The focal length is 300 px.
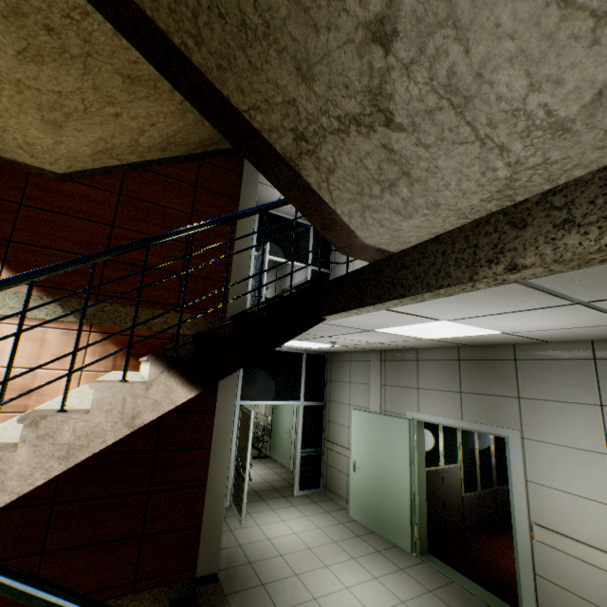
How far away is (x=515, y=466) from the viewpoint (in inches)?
152

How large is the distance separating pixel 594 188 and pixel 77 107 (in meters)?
4.22

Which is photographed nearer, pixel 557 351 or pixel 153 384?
pixel 153 384

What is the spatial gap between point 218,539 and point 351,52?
5.44 m

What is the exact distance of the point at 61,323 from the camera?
3.83 m

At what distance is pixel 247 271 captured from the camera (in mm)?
5133

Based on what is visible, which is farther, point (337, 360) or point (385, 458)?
point (337, 360)

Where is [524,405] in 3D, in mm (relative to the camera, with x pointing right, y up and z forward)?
(2828, -1308, 3893)

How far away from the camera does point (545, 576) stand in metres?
3.44

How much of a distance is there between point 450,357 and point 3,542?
6098mm

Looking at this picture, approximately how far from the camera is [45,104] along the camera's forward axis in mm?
2914

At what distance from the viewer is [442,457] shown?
576cm

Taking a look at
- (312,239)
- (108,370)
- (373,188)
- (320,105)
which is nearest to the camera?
(320,105)

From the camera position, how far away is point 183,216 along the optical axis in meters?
4.80

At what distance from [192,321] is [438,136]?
4174 millimetres

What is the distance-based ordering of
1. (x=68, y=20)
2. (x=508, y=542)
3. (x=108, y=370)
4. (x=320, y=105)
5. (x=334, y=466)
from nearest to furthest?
(x=320, y=105), (x=68, y=20), (x=108, y=370), (x=508, y=542), (x=334, y=466)

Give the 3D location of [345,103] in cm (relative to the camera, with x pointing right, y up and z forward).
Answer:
(17, 79, 121)

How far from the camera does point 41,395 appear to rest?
363 centimetres

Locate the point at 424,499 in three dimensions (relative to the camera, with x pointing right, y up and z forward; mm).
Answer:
(2023, -3277, 5078)

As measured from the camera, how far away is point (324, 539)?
5184mm

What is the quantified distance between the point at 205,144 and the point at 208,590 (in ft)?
20.3

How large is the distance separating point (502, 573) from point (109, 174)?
8252 mm

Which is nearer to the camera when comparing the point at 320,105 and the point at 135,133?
the point at 320,105
